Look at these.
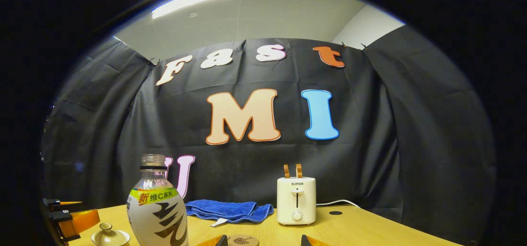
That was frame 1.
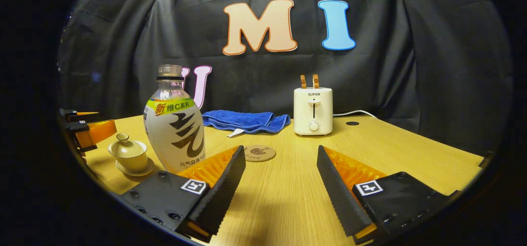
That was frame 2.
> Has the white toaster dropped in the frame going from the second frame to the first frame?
yes
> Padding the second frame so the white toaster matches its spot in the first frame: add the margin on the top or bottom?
top
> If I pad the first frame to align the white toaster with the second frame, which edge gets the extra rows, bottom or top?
bottom
